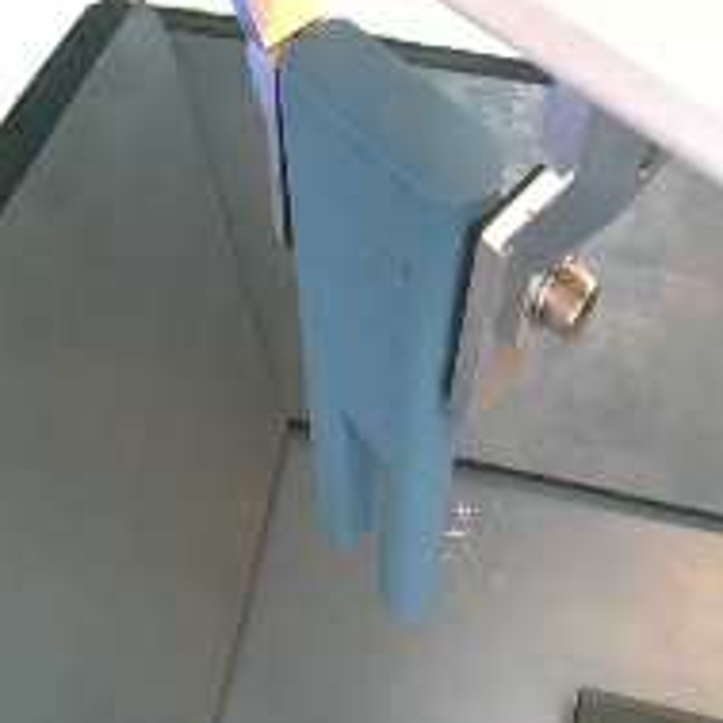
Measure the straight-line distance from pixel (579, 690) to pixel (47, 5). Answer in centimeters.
59.4 centimeters

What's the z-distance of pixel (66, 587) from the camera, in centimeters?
29.3 centimeters

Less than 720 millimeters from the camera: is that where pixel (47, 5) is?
yes

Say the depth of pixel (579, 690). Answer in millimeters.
329 millimeters

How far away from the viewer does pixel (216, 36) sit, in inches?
16.5 inches

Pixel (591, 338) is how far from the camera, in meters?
0.413 meters

